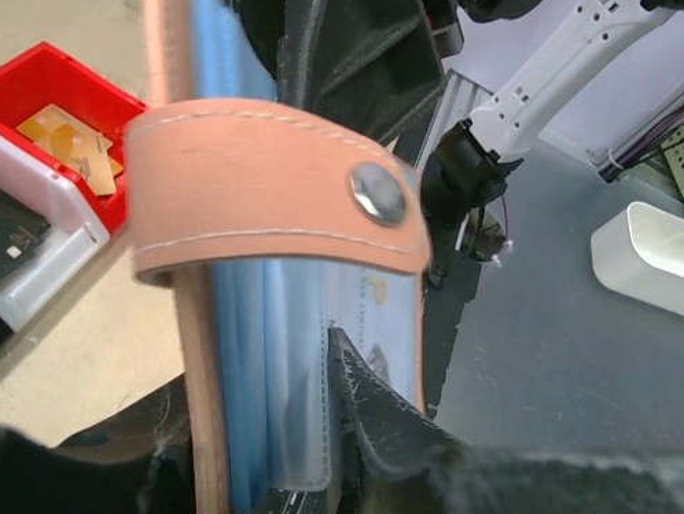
How far is the red bin near (2, 81) from me, looking through this camera? Roughly is fine. Reply in plain English.

The distance from the camera to the red bin near (2, 81) comes out to 50 cm.

How far is the point at (63, 8) from me, looking through this camera? Roughly is fine. Reply in plain English.

The distance from the camera to the point at (63, 8) comes out to 67 cm.

How far is the strap near (276, 198) from me, looking through this camera? Roughly is fine. Reply in plain English.

The distance from the camera to the strap near (276, 198) comes out to 7 cm.

How far is the point at (497, 345) from me, looking through this camera? Roughly is fine. Reply in plain English.

The distance from the camera to the point at (497, 345) comes out to 64 cm.

How far is the point at (469, 88) from me, looking through this camera? Roughly is fine. Reply in plain English.

The distance from the camera to the point at (469, 88) comes out to 88 cm.

